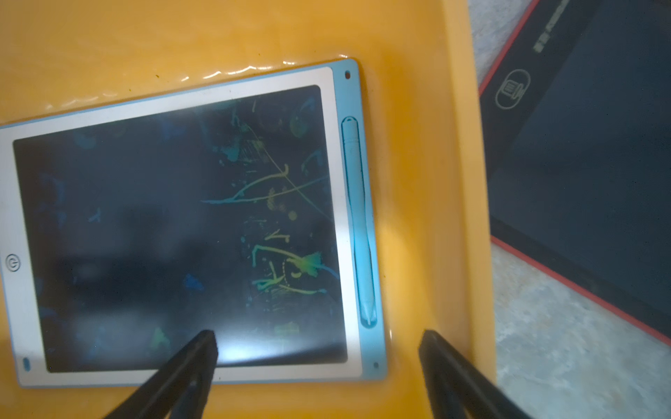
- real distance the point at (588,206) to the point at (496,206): 0.042 meters
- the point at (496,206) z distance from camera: 0.133 meters
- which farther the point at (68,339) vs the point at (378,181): the point at (68,339)
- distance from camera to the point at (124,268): 0.143 meters
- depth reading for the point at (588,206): 0.123 meters
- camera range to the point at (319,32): 0.121 meters
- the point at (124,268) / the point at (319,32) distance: 0.169 meters
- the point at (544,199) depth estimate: 0.127 meters
